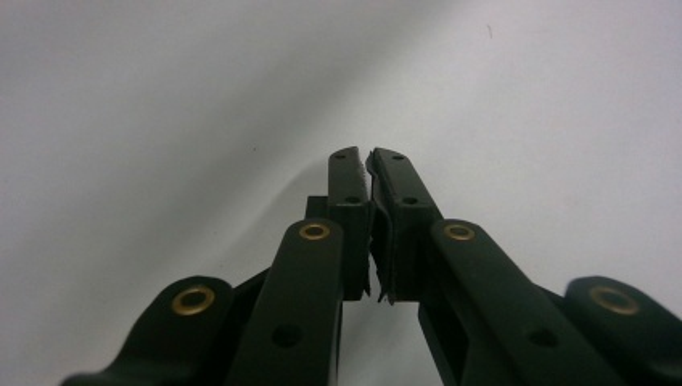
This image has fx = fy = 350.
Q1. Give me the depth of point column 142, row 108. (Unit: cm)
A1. 11 centimetres

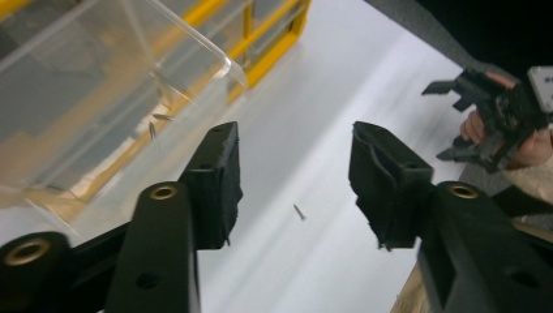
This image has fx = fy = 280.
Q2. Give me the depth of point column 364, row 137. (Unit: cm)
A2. 10 centimetres

